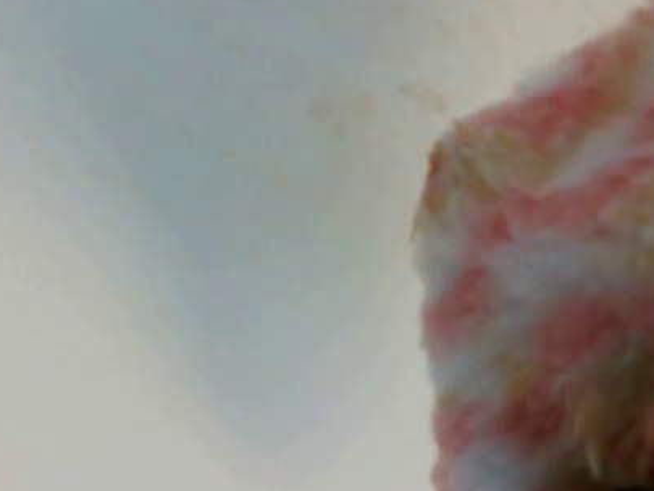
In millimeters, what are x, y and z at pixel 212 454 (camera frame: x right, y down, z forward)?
(-23, 43, 196)

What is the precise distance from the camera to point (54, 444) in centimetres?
18.8

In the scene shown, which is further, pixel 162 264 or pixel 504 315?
pixel 162 264

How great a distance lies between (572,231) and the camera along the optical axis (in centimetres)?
11.5

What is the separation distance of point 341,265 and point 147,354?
0.043 meters

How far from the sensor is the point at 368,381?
20.3cm

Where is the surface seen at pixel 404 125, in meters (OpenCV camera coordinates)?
(0.016, -0.025, 0.201)

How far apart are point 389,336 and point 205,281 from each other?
4.1 centimetres

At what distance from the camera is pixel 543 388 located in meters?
0.117

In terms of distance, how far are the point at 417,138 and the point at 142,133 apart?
5.6 cm

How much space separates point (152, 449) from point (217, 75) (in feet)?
0.247

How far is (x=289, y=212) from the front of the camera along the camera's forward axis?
7.72 inches

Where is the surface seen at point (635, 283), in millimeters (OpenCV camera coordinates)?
(36, 5, 116)

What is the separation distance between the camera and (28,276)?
0.184 m

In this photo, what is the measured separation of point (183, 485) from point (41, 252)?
5.5 centimetres

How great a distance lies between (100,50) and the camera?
0.604 ft

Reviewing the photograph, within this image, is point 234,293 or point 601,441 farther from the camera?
point 234,293

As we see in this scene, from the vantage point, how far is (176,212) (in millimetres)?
190

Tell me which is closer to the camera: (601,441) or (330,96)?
(601,441)

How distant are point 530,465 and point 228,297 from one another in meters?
0.089

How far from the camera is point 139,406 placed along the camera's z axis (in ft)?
0.628
